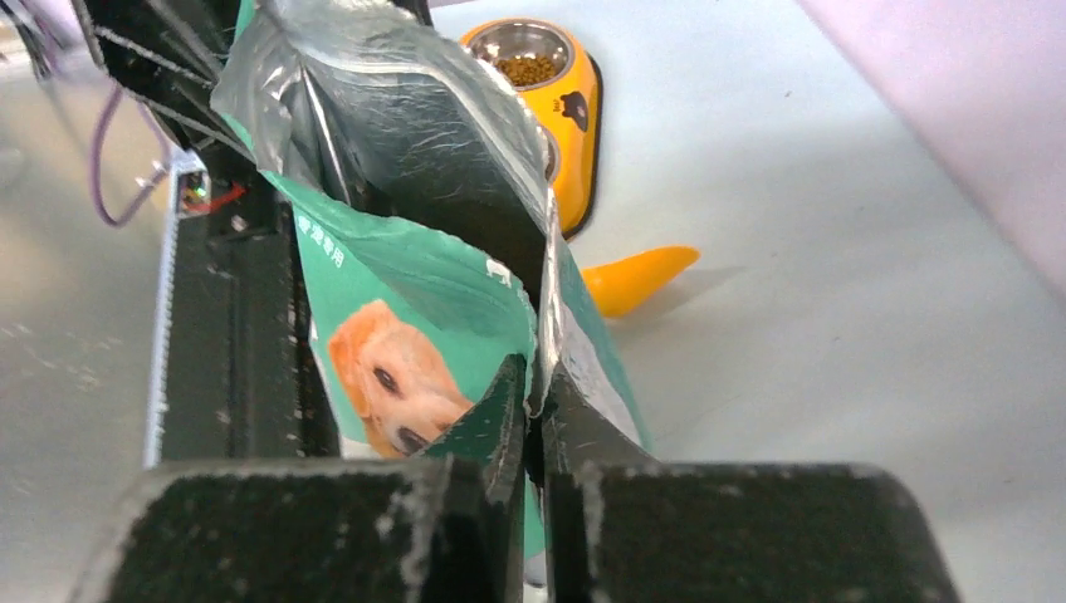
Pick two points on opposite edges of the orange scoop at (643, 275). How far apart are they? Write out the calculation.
Real size ≈ 4.1 cm
Edges: (637, 253), (650, 296)
Size in the image = √((650 − 637)² + (296 − 253)²) = 45 px
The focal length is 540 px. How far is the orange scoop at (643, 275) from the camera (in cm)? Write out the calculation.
Distance = focal length × real size ÷ size in the image = 540 × 4.1 ÷ 45 = 49.2 cm
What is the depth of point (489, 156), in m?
0.157
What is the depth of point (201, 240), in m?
0.568
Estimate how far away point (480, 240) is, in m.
0.179
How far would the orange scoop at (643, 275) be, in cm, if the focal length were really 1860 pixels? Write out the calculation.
Distance = focal length × real size ÷ size in the image = 1860 × 4.1 ÷ 45 = 169.5 cm
